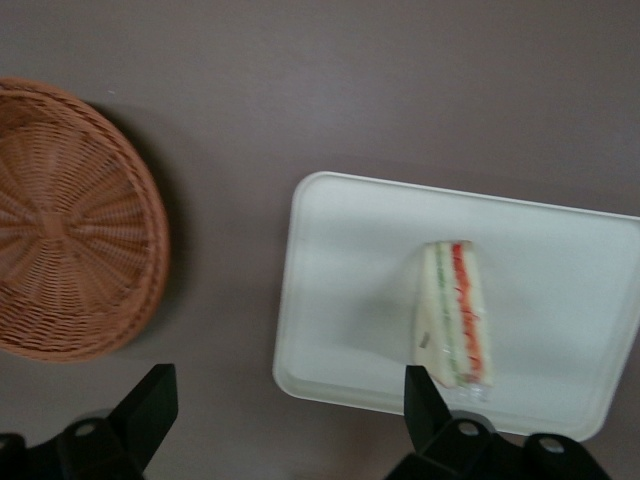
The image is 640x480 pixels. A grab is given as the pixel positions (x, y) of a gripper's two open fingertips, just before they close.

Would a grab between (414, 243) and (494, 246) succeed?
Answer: No

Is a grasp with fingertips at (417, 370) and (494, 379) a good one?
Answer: Yes

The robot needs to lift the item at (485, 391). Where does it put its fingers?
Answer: [[413, 350], [508, 356]]

